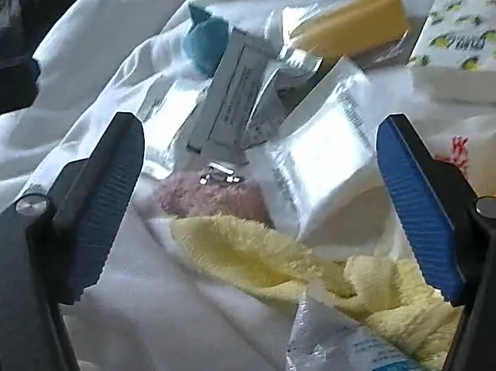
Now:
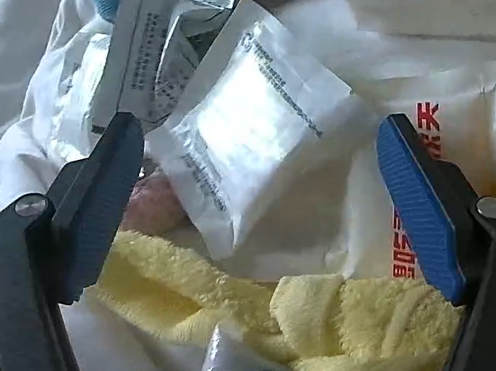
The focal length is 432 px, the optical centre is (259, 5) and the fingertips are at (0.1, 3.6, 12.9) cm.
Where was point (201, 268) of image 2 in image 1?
[292, 244]
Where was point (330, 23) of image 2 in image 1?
[393, 89]
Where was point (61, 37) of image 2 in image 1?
[130, 77]
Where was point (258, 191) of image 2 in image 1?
[327, 200]
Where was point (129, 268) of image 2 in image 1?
[226, 243]
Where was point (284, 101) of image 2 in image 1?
[359, 136]
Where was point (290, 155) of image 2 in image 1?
[355, 175]
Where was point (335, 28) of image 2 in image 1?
[396, 93]
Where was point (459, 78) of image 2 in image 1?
[482, 121]
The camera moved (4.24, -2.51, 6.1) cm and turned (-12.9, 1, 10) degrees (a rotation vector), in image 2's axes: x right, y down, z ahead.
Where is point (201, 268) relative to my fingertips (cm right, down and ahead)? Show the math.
Same point in image 1: (292, 244)
Lens distortion: significant, but it mostly cancels in the depth
Without the rotation = (292, 244) rotated by (12.9, -1, -10) degrees = (311, 122)
Disparity in y = 122 − 268 = -146 px
Pixels from centre = 122 − 5 = 117 px
Depth = (focal length × move down − pixels from centre × move ahead) ÷ disparity = (432 × (-2.51) − 117 × 6.1) ÷ (-146) = (-1084.32 − 713.7) ÷ (-146) = -1798.02 ÷ (-146) = 12.3 cm
Right of the camera ≈ -1.9 cm
Down from the camera ≈ 8.7 cm
Offset = (right, down, depth) − fingertips = (-1.9, 8.7, 12.3) − (0.1, 3.6, 12.9) = (-2.0, 5.1, -0.6) cm
Would the fingertips close on that exact spot? no
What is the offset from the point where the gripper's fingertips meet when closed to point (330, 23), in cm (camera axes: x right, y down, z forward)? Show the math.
Same point in image 1: (393, 89)
Lens distortion: too large to triangulate
Estimated depth ≈ 17.1 cm
Right of the camera = (x − centre x) × depth ÷ focal length = (330 − 259) × 17.1 ÷ 432 = 2.8 cm
Down from the camera = (y − centre y) × depth ÷ focal length = (23 − 5) × 17.1 ÷ 432 = 0.7 cm
Offset = (right, down, depth) − fingertips = (2.8, 0.7, 17.1) − (0.1, 3.6, 12.9) = (2.7, -2.9, 4.2) cm
Would the fingertips close on that exact spot? no
